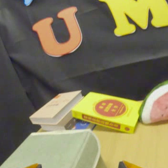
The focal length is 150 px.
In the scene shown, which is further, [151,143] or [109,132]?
[109,132]

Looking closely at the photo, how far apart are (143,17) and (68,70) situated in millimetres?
568

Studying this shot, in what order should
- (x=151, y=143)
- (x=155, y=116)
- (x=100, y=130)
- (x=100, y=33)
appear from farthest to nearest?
(x=100, y=33)
(x=100, y=130)
(x=155, y=116)
(x=151, y=143)

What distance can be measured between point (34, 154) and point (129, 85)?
26.09 inches

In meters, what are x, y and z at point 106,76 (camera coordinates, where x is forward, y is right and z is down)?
(0.862, 0.127, -0.049)

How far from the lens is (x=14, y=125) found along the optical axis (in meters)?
0.960

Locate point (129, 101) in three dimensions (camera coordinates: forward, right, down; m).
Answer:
(0.618, 0.190, 0.080)

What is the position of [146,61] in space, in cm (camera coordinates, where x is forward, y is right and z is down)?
(74.9, 32.4, -14.2)

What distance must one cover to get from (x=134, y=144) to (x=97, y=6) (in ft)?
2.623

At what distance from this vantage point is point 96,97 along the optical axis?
0.668m

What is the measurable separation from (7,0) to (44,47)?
2.091 ft

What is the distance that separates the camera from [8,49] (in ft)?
3.417

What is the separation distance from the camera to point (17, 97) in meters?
1.038

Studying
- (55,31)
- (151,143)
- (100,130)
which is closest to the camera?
(151,143)

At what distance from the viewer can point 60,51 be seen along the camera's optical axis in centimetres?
93.4

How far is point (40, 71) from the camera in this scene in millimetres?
1021

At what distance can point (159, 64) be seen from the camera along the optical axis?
725mm

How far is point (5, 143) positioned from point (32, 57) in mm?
706

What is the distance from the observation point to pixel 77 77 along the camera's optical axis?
36.85 inches

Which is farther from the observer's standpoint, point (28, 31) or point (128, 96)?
point (28, 31)

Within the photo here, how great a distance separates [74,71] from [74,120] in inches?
15.80

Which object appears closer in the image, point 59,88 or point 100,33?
point 100,33

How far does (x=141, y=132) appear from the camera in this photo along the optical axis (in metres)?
0.482
